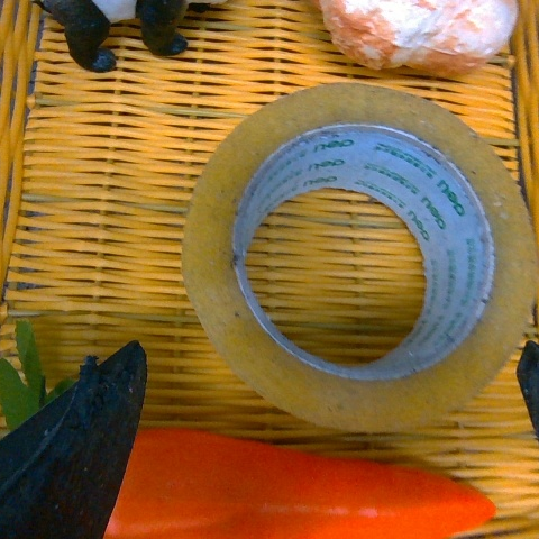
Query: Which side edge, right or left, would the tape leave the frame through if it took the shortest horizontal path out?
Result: right
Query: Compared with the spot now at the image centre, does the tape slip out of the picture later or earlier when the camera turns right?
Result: later
